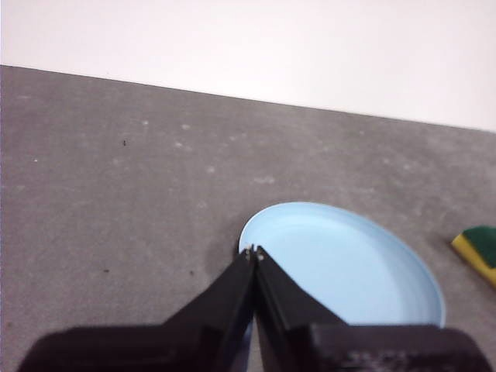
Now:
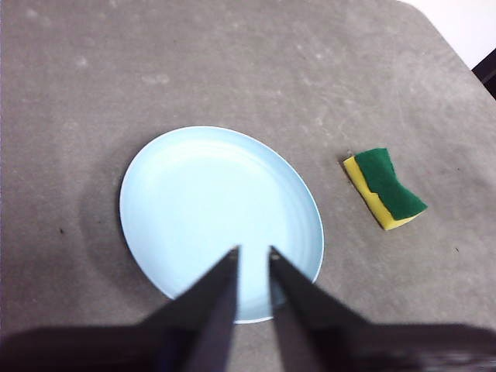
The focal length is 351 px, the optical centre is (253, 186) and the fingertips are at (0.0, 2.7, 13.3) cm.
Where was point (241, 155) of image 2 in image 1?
[341, 228]
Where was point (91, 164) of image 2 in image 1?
[215, 230]
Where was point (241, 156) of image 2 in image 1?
[341, 229]
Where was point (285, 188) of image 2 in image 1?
[390, 257]
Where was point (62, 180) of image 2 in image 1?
[194, 239]
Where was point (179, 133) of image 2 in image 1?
[285, 207]
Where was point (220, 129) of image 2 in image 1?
[318, 206]
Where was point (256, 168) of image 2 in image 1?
[357, 239]
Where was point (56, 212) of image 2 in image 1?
[188, 259]
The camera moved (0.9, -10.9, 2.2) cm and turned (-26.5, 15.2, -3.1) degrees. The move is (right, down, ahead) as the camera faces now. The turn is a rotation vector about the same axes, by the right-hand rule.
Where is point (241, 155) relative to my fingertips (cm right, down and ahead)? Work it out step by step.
Match in image 1: (341, 228)
Lens distortion: small
Without the rotation = (341, 228) rotated by (26.5, -15.2, 3.1) degrees = (249, 63)
Shift in y = 63 − 155 = -92 px
Pixels from centre = 63 − 186 = -123 px
Depth = (focal length × move down − pixels from centre × move ahead) / shift = (351 × (-10.9) − (-123) × 2.2) / (-92) = (-3825.9 − (-270.6)) / (-92) = -3555.3 / (-92) = 38.6 cm
Right of the camera = (x − centre x) × depth / focal length = (241 − 253) × 38.6 / 351 = -1.3 cm
Down from the camera = (y − centre y) × depth / focal length = (155 − 186) × 38.6 / 351 = -3.4 cm
From the fingertips = (right, down, depth) − fingertips = (-1.3, -3.4, 38.6) − (0.0, 2.7, 13.3) = (-1.3, -6.1, 25.3) cm
Would closing now pinch that exact spot? no
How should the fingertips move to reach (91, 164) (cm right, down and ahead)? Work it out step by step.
Match in image 1: (215, 230)
Lens distortion: small
Without the rotation = (215, 230) rotated by (26.5, -15.2, 3.1) degrees = (111, 54)
Shift in y = 54 − 164 = -110 px
Pixels from centre = 54 − 186 = -132 px
Depth = (focal length × move down − pixels from centre × move ahead) / shift = (351 × (-10.9) − (-132) × 2.2) / (-110) = (-3825.9 − (-290.4)) / (-110) = -3535.5 / (-110) = 32.1 cm
Right of the camera = (x − centre x) × depth / focal length = (91 − 253) × 32.1 / 351 = -14.8 cm
Down from the camera = (y − centre y) × depth / focal length = (164 − 186) × 32.1 / 351 = -2.0 cm
From the fingertips = (right, down, depth) − fingertips = (-14.8, -2.0, 32.1) − (0.0, 2.7, 13.3) = (-14.8, -4.7, 18.8) cm
Would closing now pinch that exact spot? no
